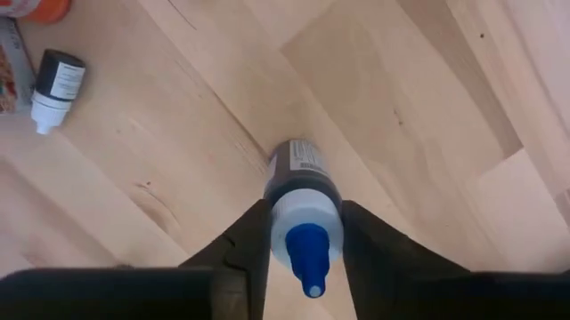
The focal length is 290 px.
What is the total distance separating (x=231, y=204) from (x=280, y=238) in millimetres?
110

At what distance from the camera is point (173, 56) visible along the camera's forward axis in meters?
0.169

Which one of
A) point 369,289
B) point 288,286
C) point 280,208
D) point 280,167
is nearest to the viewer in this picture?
point 369,289

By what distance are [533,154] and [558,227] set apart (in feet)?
0.213

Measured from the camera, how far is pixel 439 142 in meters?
0.190

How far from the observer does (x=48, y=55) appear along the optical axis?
152 mm

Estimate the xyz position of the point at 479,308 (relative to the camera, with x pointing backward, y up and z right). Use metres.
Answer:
(-0.039, -0.020, 0.027)

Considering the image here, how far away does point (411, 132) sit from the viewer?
0.187 metres

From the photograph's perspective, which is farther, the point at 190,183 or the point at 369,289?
the point at 190,183

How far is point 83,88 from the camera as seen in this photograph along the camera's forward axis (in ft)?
0.567

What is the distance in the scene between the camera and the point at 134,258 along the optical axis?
208 mm

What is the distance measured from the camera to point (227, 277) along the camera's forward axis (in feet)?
0.173

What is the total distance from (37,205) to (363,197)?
0.222m

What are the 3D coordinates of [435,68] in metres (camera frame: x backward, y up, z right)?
(-0.176, 0.057, 0.094)

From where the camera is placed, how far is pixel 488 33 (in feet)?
0.561

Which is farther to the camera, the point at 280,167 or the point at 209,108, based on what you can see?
the point at 209,108

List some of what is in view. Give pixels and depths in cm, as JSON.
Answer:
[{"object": "small dark bottle", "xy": [301, 181], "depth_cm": 10.5}]

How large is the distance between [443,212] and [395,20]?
134mm
